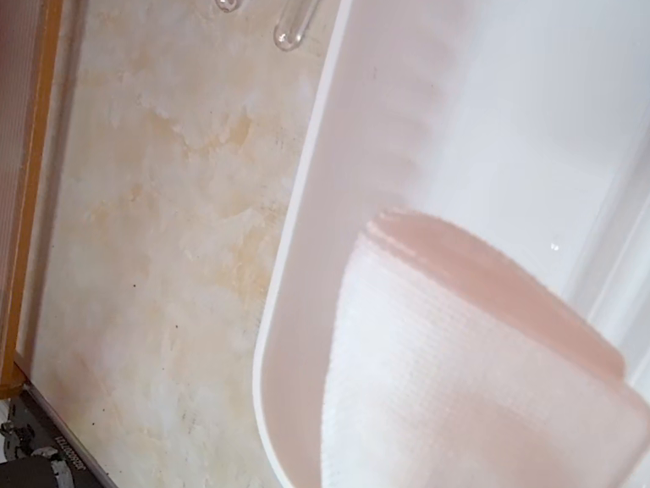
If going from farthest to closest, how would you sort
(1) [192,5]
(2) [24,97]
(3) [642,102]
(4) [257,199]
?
(2) [24,97], (1) [192,5], (4) [257,199], (3) [642,102]

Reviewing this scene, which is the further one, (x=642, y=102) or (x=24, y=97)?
(x=24, y=97)

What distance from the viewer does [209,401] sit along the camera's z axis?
1.195 ft

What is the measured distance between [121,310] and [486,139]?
0.992 ft

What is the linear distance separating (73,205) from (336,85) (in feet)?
1.09

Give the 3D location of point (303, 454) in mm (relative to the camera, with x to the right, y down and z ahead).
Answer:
(-8, 83, 233)

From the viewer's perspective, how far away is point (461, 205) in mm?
246

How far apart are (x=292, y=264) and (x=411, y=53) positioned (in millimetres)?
91

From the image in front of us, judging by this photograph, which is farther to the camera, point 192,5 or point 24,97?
point 24,97

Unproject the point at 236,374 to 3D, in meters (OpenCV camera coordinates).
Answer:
(-0.052, 0.075, 0.348)

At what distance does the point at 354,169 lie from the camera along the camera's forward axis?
0.24 metres

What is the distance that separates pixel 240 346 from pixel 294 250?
0.13m

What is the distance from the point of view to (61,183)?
49.4 cm

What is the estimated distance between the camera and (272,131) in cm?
33.1

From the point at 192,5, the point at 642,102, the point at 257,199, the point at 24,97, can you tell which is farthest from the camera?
the point at 24,97

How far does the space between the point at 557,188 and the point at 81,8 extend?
0.39m

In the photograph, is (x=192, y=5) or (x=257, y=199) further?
(x=192, y=5)

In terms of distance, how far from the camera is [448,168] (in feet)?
0.82

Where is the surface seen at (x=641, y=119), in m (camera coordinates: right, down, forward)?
(0.114, -0.041, 0.198)

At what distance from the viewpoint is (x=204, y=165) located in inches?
14.58

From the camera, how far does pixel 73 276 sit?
482 mm

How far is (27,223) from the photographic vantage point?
49.2cm

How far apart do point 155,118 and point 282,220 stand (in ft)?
0.45
